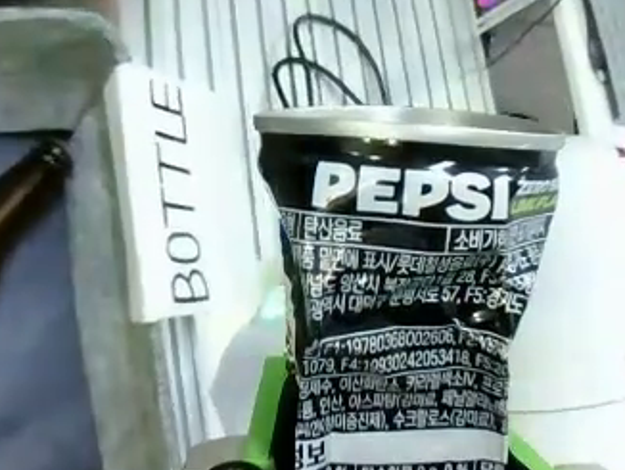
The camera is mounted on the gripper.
Input: Distance between the Pepsi can seen at 407,342 and the point at 240,25 please
A: 42.7 cm
B: 29.8 cm
C: 61.1 cm
D: 20.8 cm
Output: C: 61.1 cm
Input: Could you estimate how far the Pepsi can seen at 407,342 is from the camera?
A: 19.9 cm
B: 10.4 cm
Output: B: 10.4 cm
Input: Distance of the point at 332,198 from the lens?
A: 2.3 cm
B: 21.2 cm
C: 10.1 cm
D: 4.8 cm
Output: C: 10.1 cm
Input: How much distance separates the camera from the point at 328,48?
A: 71.8 cm
B: 262.4 cm
C: 37.5 cm
D: 137.2 cm
Output: A: 71.8 cm
Input: Need depth of the point at 340,363 from the camera.
A: 16.7 cm
B: 10.6 cm
Output: B: 10.6 cm
Input: Are the camera and the point at 482,217 separated by more than 20 cm?
A: Yes
B: No
Output: B: No
Input: depth check: the point at 509,217 beyond the point at 240,25?
A: Yes
B: No
Output: B: No
